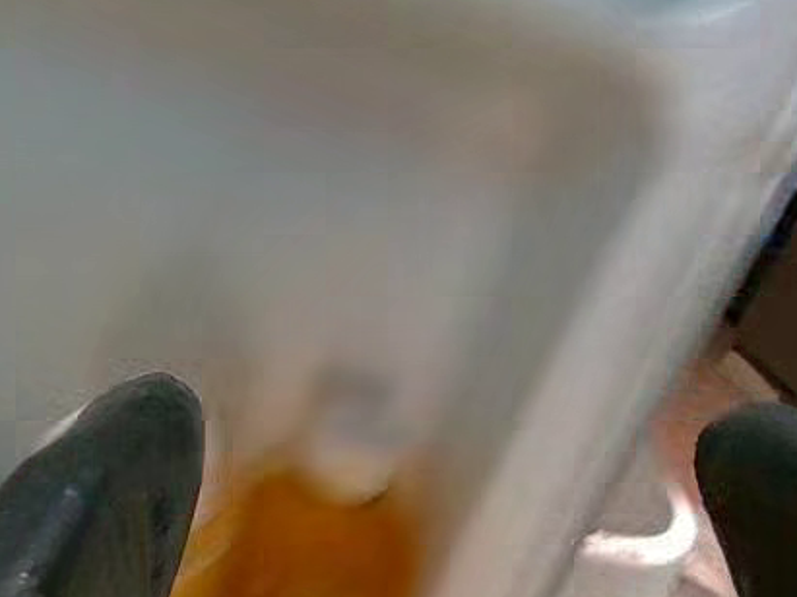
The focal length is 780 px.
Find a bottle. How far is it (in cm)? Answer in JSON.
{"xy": [317, 592], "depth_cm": 22.7}
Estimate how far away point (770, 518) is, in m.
0.08
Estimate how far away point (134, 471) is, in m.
0.08
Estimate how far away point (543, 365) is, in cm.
20.3
